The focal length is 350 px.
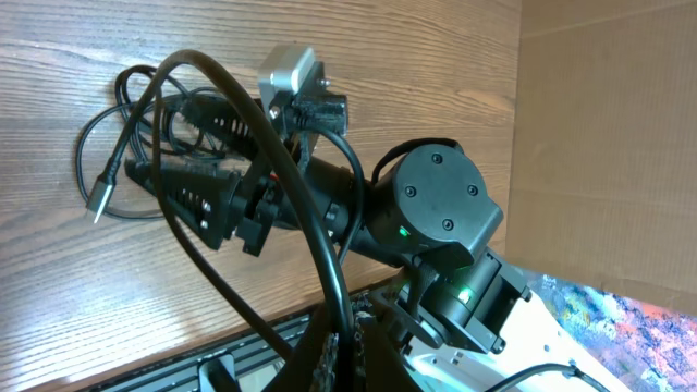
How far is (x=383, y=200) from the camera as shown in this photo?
0.216m

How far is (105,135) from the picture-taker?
0.377m

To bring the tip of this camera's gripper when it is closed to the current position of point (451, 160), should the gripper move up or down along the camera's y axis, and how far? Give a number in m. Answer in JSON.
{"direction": "up", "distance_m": 0.055}

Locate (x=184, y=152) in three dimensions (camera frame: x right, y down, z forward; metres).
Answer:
(-0.201, -0.053, 0.429)

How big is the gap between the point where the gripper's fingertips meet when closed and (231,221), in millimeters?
151

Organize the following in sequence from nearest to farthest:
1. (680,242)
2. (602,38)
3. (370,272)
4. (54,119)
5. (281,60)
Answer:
(281,60)
(54,119)
(370,272)
(680,242)
(602,38)

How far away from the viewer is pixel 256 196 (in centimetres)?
23.0

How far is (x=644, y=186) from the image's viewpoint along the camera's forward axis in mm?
742

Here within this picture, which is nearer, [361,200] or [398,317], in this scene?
[361,200]

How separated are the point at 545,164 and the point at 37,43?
0.970 meters

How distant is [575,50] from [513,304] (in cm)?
79.1

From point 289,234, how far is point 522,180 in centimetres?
68.8

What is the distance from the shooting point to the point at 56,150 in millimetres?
353

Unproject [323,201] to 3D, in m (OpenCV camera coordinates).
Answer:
(-0.018, 0.004, 0.252)

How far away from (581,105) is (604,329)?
0.539 meters

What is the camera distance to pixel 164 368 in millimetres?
434

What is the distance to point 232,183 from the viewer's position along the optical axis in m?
0.217

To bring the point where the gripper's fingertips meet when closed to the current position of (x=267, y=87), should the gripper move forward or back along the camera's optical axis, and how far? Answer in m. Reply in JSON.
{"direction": "forward", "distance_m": 0.099}

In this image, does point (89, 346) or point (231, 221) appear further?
point (89, 346)

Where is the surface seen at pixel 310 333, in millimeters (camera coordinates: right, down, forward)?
(-8, 29, 75)

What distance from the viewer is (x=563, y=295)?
908mm

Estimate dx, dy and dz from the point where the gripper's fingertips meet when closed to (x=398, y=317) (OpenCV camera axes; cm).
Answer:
(3.8, 6.0, 17.8)

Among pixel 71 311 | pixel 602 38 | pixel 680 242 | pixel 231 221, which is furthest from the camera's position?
pixel 602 38

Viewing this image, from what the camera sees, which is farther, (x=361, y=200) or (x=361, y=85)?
(x=361, y=85)

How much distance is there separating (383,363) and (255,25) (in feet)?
1.614

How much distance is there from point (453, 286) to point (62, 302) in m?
0.402

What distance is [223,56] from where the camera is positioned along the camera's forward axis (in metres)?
0.444
